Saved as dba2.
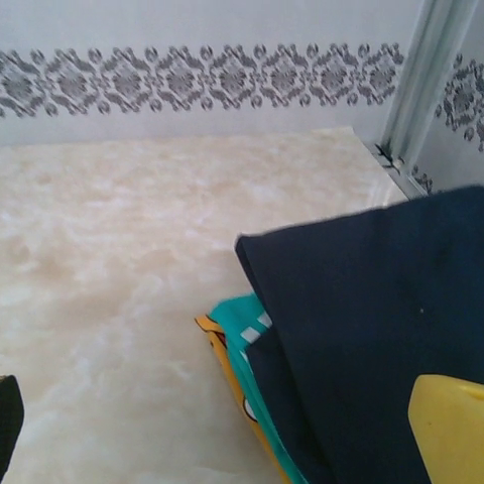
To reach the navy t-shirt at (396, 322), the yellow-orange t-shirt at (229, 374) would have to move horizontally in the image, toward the right.
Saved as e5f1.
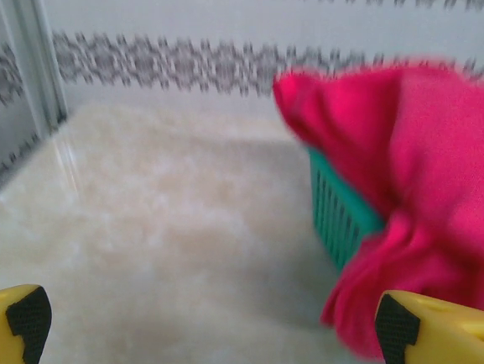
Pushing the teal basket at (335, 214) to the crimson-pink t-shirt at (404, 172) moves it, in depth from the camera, closer
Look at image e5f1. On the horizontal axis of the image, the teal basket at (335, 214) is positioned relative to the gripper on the right.
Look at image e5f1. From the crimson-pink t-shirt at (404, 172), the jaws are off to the left as seen in the photo.
